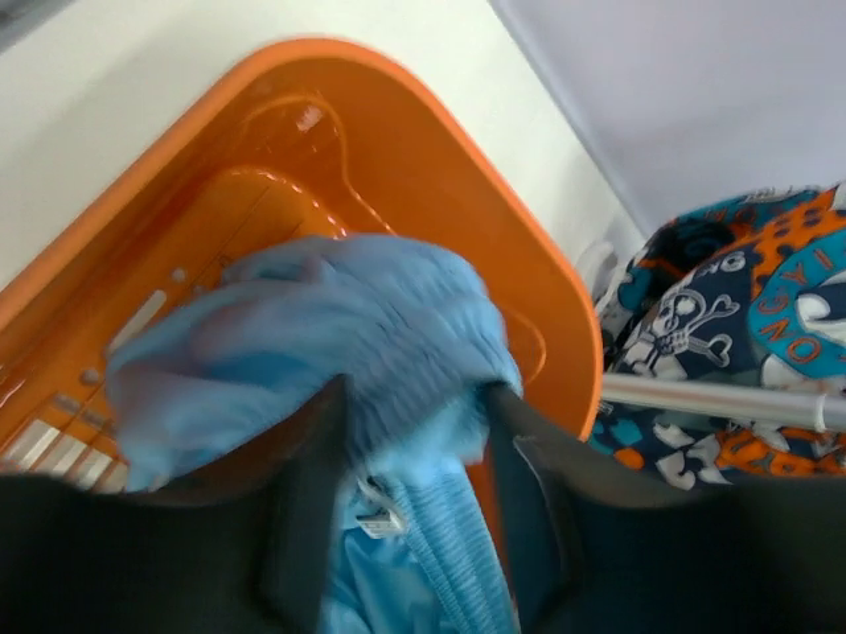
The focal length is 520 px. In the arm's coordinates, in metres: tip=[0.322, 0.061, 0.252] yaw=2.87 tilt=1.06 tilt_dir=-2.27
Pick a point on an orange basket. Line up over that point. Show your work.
Orange basket: pixel (319, 138)
Where the gripper would land: (418, 388)
Error right in the image ≈ 0.039 m (as if seen from straight overhead; perspective puts the point's pixel left of the landing spot)
Error up in the image ≈ 0.136 m
Image right, in the arm's axes = (cos(yaw), sin(yaw)) = (cos(2.87), sin(2.87)) = (-0.963, 0.268)
Image up, in the arm's axes = (-sin(yaw), cos(yaw)) = (-0.268, -0.963)
Move = error right × image right + error up × image up = 0.039 × (-0.963, 0.268) + 0.136 × (-0.268, -0.963) = (-0.074, -0.121) m
Target = tip + move = (0.322, 0.061) + (-0.074, -0.121) = (0.248, -0.060) m
Distance to move = √((-0.074)² + (-0.121)²) = 0.142 m
Lined up before the move (within 0.02 m)? 0.142 ≥ 0.02, so no
